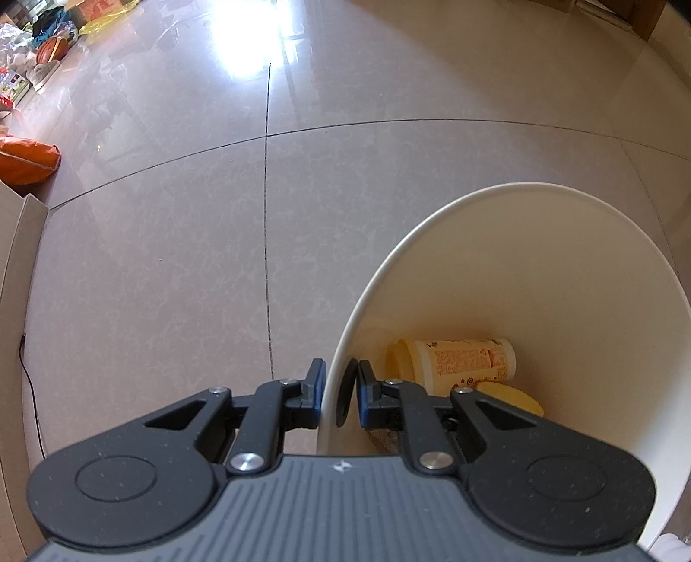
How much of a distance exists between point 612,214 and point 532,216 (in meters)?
0.050

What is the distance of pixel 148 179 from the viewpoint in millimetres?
476

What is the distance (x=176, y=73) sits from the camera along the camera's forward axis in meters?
0.582

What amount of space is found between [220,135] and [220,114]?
0.208 ft

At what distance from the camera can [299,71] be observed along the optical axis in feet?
1.775

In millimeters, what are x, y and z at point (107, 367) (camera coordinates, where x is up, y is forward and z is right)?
(-113, 379, -352)

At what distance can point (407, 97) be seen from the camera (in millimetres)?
505

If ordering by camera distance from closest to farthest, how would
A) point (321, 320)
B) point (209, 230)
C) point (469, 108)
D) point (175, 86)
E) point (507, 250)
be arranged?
1. point (507, 250)
2. point (321, 320)
3. point (209, 230)
4. point (469, 108)
5. point (175, 86)

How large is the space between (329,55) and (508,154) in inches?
16.81

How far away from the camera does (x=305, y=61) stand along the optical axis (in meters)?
0.553

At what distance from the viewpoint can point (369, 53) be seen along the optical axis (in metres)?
0.556

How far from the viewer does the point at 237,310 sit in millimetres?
397

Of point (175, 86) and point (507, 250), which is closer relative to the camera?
point (507, 250)

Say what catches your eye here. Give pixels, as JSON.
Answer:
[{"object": "cup", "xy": [462, 361]}, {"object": "black cable", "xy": [32, 391]}, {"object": "peel", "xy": [510, 396]}]

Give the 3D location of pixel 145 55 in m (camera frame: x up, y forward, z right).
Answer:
(0.728, 0.649, -0.609)

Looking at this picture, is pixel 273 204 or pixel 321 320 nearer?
pixel 321 320

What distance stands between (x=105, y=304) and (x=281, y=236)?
1.010 ft

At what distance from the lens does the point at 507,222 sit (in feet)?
0.486
